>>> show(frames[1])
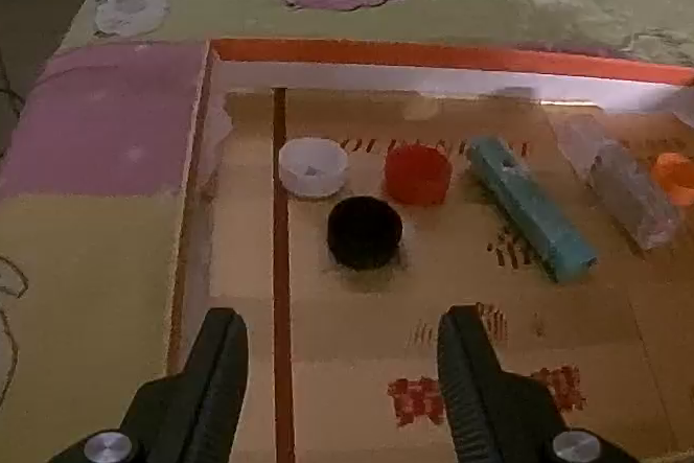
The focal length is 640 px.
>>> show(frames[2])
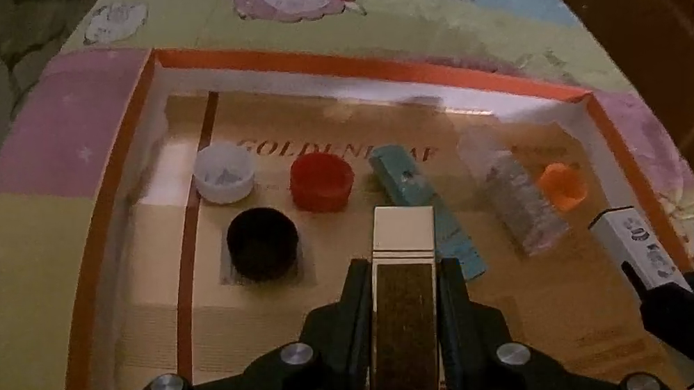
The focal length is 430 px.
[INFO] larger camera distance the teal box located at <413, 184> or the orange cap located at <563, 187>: the orange cap
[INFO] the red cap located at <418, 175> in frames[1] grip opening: 3cm
